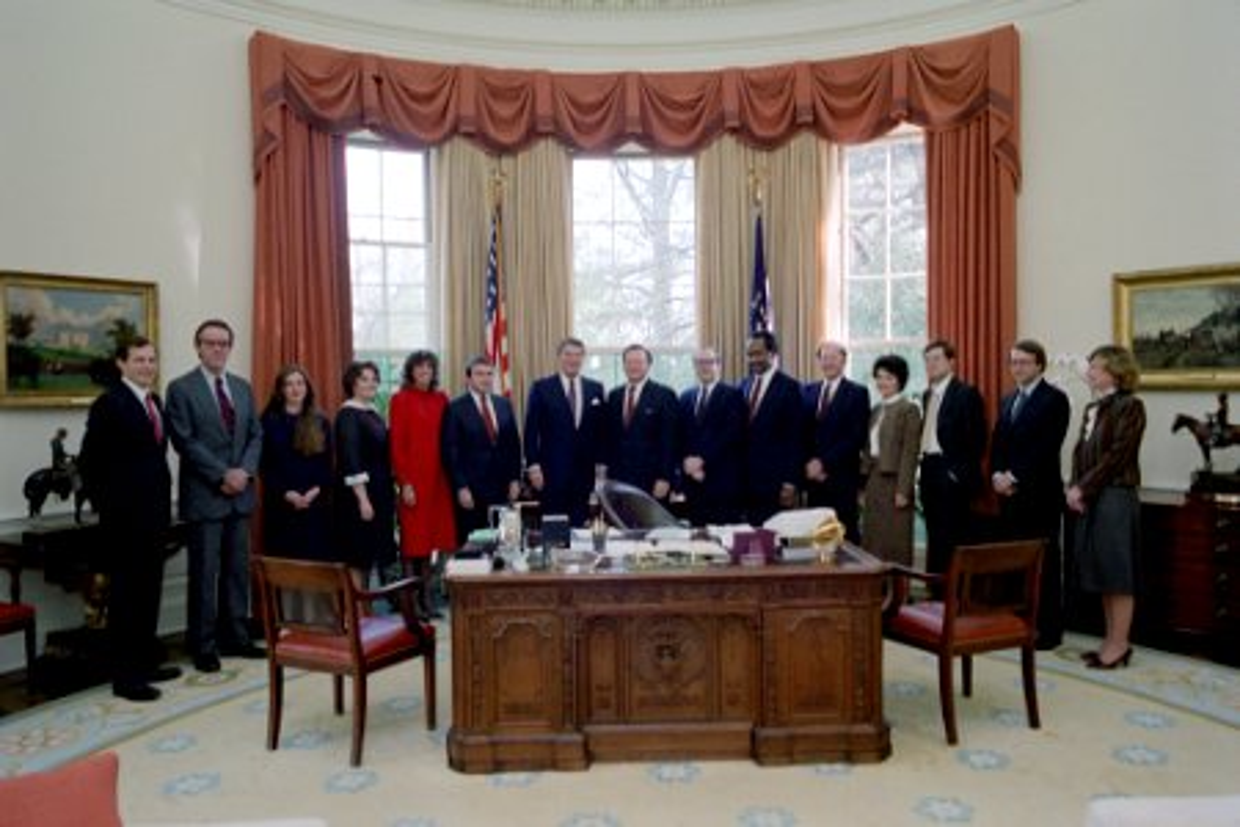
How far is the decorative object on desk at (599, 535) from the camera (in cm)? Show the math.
Endpoints: (598, 516), (602, 553)
Physical span ~ 17.3 cm
Apparent span = sqrt((602 - 598)**2 + (553 - 516)**2) = 37 px
Focal length ~ 990 px
Distance = focal length * physical span / apparent span = 990 * 17.3 / 37 = 462.9 cm
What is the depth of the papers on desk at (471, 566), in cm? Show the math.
Endpoints: (445, 567), (492, 565)
Physical span ~ 18.6 cm
Apparent span = sqrt((492 - 445)**2 + (567 - 565)**2) = 47 px
Distance = focal length * physical span / apparent span = 990 * 18.6 / 47 = 391.8 cm
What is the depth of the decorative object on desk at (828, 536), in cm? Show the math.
Endpoints: (838, 519), (817, 559)
Physical span ~ 18.9 cm
Apparent span = sqrt((838 - 817)**2 + (559 - 519)**2) = 45 px
Distance = focal length * physical span / apparent span = 990 * 18.9 / 45 = 415.8 cm
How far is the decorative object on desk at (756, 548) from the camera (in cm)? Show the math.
Endpoints: (731, 547), (777, 547)
Physical span ~ 18.9 cm
Apparent span = 777 - 731 = 46 px
Distance = focal length * physical span / apparent span = 990 * 18.9 / 46 = 406.8 cm
